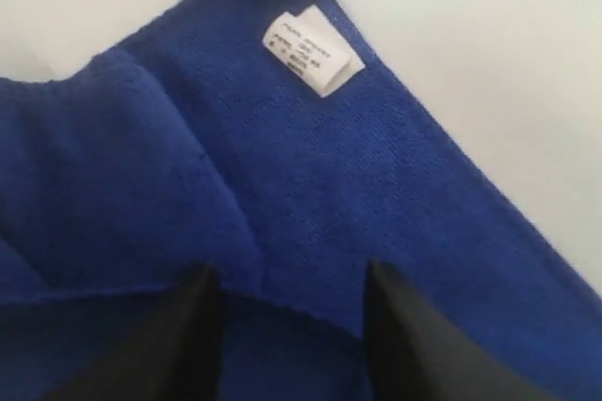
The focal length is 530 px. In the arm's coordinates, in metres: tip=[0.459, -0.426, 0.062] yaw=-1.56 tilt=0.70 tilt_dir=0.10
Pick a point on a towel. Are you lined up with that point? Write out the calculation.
Towel: pixel (373, 172)
Spot straight below the gripper: (295, 306)
Gap right in the image ~ 0.021 m
Gap up in the image ~ 0.035 m
Image right, in the arm's axes = (cos(yaw), sin(yaw)) = (cos(-1.56), sin(-1.56)) = (0.011, -1.000)
Image up, in the arm's axes = (-sin(yaw), cos(yaw)) = (1.000, 0.011)
Move = gap right * image right + gap up * image up = 0.021 * (0.011, -1.000) + 0.035 * (1.000, 0.011) = (0.035, -0.021) m
Target = tip + move = (0.459, -0.426) + (0.035, -0.021) = (0.494, -0.447) m
Length of the move = sqrt(0.035**2 + (-0.021)**2) = 0.041 m
Lined up (within 0.02 m)? 0.041 >= 0.02, so no
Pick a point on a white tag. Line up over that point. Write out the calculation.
White tag: pixel (312, 50)
Spot straight below the gripper: (295, 306)
Gap right in the image ~ 0.006 m
Gap up in the image ~ 0.069 m
Image right, in the arm's axes = (cos(yaw), sin(yaw)) = (cos(-1.56), sin(-1.56)) = (0.011, -1.000)
Image up, in the arm's axes = (-sin(yaw), cos(yaw)) = (1.000, 0.011)
Move = gap right * image right + gap up * image up = 0.006 * (0.011, -1.000) + 0.069 * (1.000, 0.011) = (0.069, -0.005) m
Target = tip + move = (0.459, -0.426) + (0.069, -0.005) = (0.528, -0.431) m
Length of the move = sqrt(0.069**2 + (-0.005)**2) = 0.069 m
Lined up already (within 0.02 m)? 0.069 >= 0.02, so no
